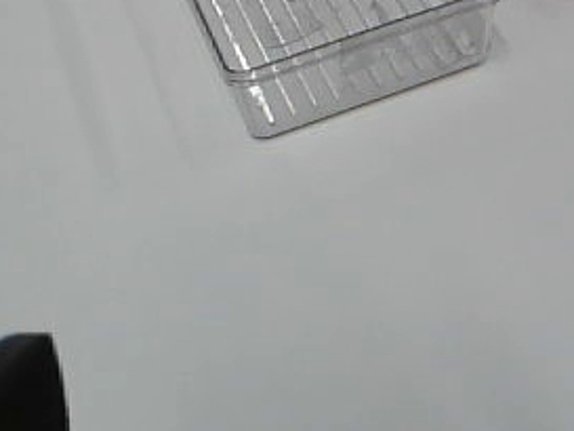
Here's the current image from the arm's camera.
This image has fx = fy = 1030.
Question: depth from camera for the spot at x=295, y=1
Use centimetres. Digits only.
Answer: 53.3

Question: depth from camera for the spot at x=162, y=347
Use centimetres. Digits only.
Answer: 41.9

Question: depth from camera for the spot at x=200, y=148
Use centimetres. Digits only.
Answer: 48.0

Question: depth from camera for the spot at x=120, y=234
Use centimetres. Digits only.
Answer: 45.6

